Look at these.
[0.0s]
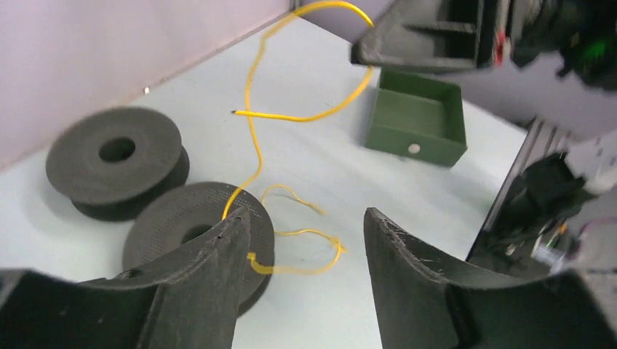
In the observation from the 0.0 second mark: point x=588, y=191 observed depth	0.432 metres
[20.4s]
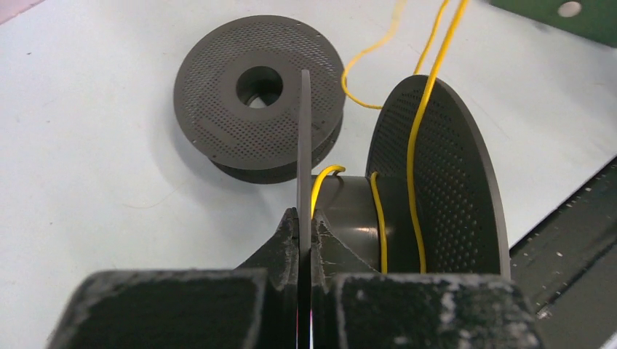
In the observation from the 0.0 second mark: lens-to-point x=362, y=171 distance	0.602 metres
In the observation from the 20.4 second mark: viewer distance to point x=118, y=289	0.033 metres
